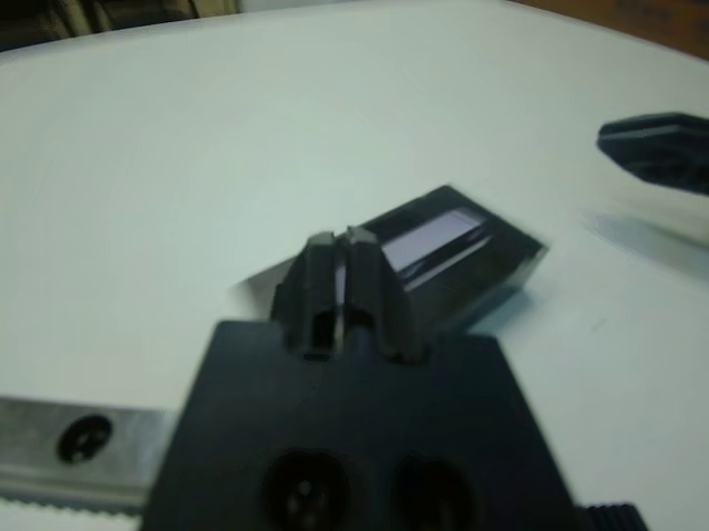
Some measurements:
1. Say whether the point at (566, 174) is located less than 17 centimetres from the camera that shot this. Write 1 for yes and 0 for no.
0
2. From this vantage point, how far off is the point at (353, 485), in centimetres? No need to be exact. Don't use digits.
Four centimetres.
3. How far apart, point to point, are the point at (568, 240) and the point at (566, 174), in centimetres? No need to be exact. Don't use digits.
Seven centimetres.
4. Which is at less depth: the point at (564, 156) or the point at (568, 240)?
The point at (568, 240).
